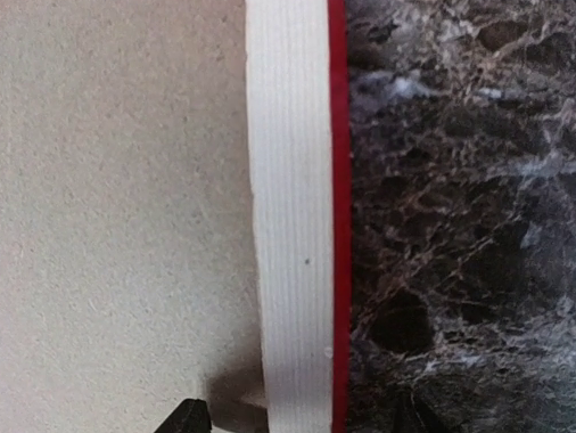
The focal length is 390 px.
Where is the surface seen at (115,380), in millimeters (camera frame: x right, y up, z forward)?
(-58, -54, 114)

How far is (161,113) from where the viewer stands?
0.297 ft

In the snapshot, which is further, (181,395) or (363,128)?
(181,395)

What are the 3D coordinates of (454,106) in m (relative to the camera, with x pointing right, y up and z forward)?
(0.035, 0.024, 0.076)

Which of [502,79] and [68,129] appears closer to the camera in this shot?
[502,79]

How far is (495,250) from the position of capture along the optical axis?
0.259 feet

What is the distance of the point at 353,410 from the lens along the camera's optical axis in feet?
0.322

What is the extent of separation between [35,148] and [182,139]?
0.184 feet

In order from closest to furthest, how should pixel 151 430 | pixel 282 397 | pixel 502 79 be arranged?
pixel 502 79 < pixel 282 397 < pixel 151 430

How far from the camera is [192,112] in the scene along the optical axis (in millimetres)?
88

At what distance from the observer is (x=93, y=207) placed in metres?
0.102

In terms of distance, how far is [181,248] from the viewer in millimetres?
96

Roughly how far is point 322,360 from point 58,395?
4.51 inches

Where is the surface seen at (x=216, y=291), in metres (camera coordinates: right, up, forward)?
(-0.018, -0.019, 0.096)

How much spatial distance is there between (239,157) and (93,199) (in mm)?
47

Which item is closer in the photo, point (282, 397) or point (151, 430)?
point (282, 397)

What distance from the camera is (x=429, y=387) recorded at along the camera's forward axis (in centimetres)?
9.0

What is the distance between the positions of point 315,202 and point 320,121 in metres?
0.017

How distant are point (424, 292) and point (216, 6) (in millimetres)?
83

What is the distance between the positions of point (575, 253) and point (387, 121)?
5.4 cm

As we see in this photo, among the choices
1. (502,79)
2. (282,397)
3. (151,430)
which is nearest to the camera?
(502,79)

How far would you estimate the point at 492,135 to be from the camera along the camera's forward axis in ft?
0.245

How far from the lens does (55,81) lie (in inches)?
3.86
